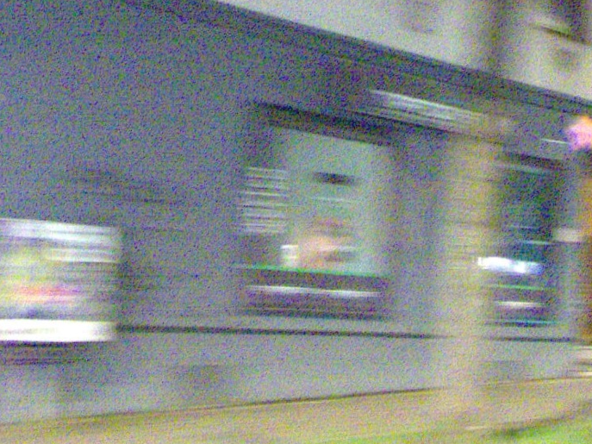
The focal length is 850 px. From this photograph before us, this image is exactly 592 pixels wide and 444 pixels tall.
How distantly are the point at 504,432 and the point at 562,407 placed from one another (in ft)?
8.13

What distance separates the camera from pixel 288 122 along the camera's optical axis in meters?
9.74

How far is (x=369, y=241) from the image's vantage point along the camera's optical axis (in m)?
10.6

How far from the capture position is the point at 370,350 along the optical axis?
10174mm

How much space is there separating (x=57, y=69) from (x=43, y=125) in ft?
1.76

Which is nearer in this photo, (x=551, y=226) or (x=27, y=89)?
(x=27, y=89)

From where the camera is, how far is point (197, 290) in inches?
347

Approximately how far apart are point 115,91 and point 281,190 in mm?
2459

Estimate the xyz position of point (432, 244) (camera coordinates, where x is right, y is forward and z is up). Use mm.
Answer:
(1696, 10889, -276)

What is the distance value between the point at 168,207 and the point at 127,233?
0.54 m

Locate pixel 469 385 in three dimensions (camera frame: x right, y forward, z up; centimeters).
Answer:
(136, 681, -126)

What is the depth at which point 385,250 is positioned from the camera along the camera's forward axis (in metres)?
10.5

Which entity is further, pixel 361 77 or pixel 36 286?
pixel 361 77

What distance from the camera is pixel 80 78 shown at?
26.6 feet

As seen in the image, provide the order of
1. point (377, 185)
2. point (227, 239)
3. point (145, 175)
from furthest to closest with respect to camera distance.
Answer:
point (377, 185)
point (227, 239)
point (145, 175)

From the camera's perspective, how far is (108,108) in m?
8.26

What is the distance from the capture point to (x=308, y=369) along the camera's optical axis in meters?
9.58

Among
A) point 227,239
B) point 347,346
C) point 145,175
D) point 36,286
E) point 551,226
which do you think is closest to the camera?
point 36,286

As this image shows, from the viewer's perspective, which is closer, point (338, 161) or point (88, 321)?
point (88, 321)

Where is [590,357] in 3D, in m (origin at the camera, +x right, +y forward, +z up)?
(4.28, 12.65, -1.90)

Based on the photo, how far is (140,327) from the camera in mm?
8376

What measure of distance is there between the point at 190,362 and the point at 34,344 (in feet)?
6.22

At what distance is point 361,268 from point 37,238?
4.26 m
